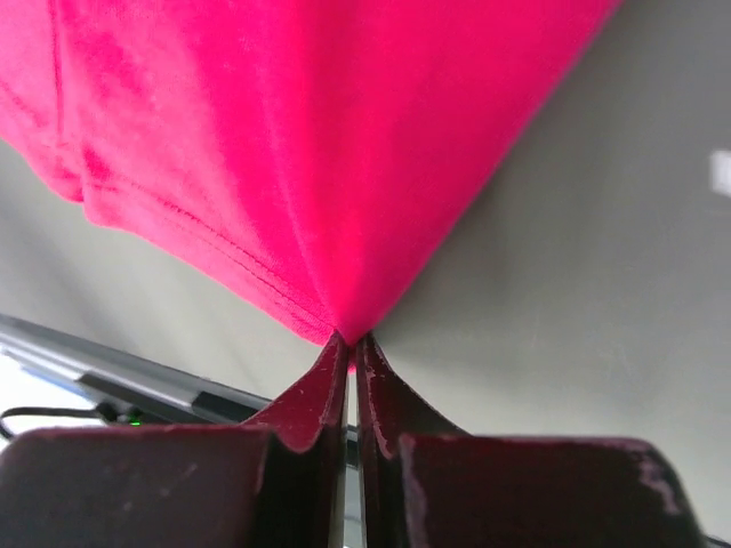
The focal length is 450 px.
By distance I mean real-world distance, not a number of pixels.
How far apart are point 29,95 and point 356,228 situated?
11.5 centimetres

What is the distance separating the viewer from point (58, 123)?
0.457 ft

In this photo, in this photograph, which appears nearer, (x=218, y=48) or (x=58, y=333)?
(x=218, y=48)

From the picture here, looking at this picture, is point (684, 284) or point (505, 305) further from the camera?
point (505, 305)

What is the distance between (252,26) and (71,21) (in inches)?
2.31

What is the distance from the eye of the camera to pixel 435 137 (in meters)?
0.09

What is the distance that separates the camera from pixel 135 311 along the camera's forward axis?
0.23 meters

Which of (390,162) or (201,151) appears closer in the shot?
(390,162)

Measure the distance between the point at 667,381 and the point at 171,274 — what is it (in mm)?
174

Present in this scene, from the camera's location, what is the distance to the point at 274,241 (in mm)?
128

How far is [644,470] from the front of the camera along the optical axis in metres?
0.03

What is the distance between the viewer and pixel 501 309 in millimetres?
110

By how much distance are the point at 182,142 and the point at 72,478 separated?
0.350 feet

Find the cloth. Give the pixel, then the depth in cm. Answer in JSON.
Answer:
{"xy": [308, 137], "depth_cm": 9.7}

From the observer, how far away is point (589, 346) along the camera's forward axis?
10.4cm

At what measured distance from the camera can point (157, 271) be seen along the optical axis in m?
0.19

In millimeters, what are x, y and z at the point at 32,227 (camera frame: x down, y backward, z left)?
(-26, -230, 173)

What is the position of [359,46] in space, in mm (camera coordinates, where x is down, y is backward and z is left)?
(-42, -81, 1)
